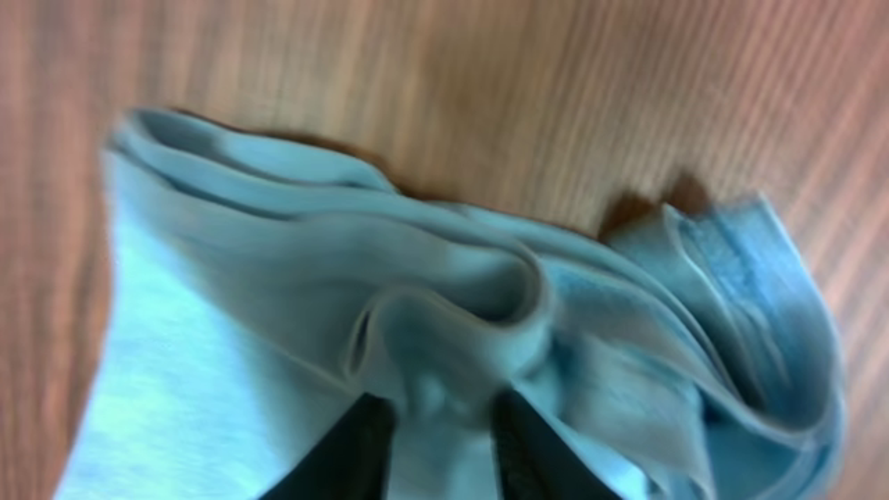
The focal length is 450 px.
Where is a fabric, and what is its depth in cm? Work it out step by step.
Position in the image: (316, 289)
Opposite edges: (114, 304), (823, 305)
Size in pixels = √((823 − 114)² + (305 − 304)²) = 709 px
Physical size ≈ 15.0 cm
Distance = focal length × physical size ÷ size in pixels = 450 × 15.0 ÷ 709 = 9.5 cm
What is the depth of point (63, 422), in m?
0.118
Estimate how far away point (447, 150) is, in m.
0.100
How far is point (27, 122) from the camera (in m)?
0.098
